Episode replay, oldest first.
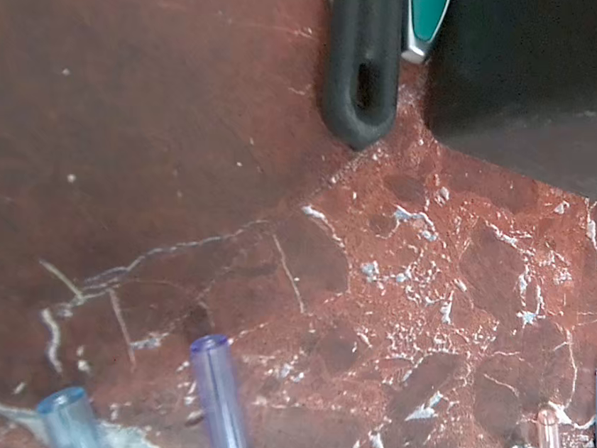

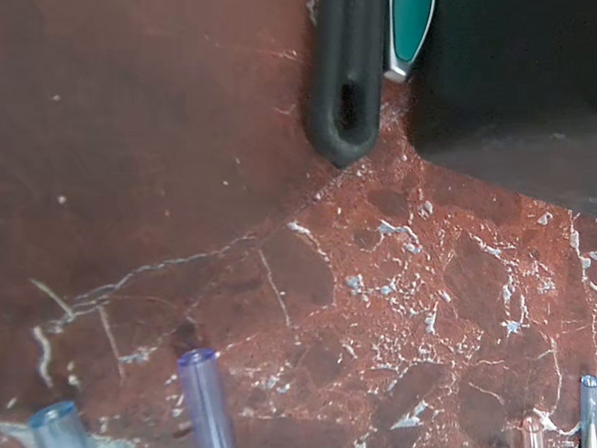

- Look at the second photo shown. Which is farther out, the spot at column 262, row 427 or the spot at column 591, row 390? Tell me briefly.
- The spot at column 591, row 390.
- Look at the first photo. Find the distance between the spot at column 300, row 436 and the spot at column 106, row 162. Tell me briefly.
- Just about 0.094 m.
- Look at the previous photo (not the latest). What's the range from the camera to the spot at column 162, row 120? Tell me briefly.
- 0.142 m.
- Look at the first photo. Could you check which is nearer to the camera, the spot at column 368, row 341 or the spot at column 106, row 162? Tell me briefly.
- The spot at column 106, row 162, by the look of it.
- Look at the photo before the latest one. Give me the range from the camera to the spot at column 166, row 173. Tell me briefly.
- Approximately 0.142 m.
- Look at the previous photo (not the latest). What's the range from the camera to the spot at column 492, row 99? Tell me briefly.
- About 0.131 m.
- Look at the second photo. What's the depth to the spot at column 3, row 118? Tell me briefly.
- Roughly 0.137 m.
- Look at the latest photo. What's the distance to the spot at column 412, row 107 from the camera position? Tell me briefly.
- Roughly 0.176 m.
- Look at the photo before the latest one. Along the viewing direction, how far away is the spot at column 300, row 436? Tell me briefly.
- About 0.156 m from the camera.
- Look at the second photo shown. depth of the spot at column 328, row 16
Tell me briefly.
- I'd say 0.153 m.
